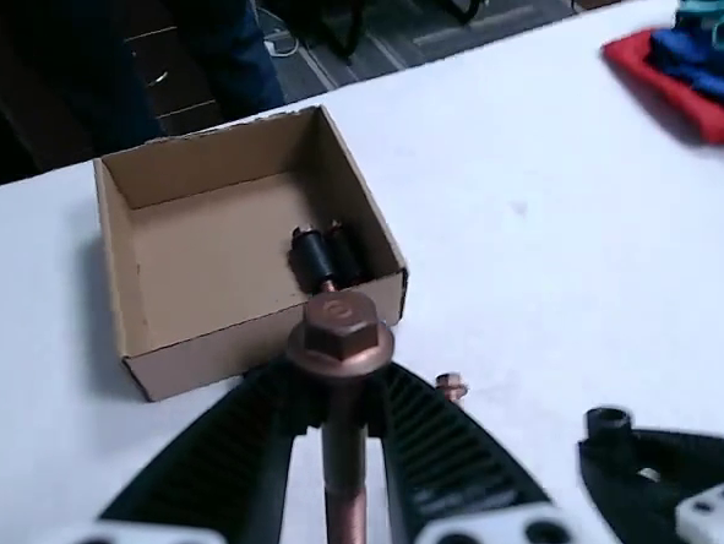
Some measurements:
> The cardboard box @ [227, 340] and the copper bolt @ [339, 340]: distance? Measure in centimetres.
19.2
> what's the real distance point [631, 281] to point [98, 241]
Measure in centimetres.
36.5
> How far is point [71, 153] to point [175, 369]? Measure in centimetres.
125.4
